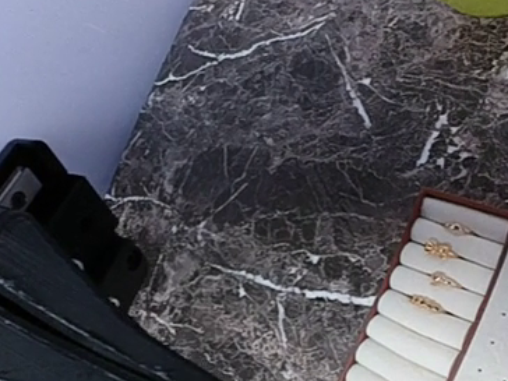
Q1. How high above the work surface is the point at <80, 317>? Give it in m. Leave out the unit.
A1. 0.208

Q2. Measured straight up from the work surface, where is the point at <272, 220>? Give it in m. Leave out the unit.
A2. 0.000

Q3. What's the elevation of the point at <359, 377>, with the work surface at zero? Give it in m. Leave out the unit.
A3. 0.022

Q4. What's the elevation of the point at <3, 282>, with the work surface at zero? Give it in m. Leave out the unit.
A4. 0.223

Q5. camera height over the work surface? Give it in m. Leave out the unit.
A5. 0.255

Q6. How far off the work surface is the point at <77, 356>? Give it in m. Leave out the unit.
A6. 0.209

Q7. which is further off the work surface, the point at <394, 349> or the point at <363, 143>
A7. point at <394, 349>

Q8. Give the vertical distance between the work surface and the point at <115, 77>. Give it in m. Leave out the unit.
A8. 0.034

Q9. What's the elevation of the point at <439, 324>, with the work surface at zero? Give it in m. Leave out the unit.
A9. 0.022

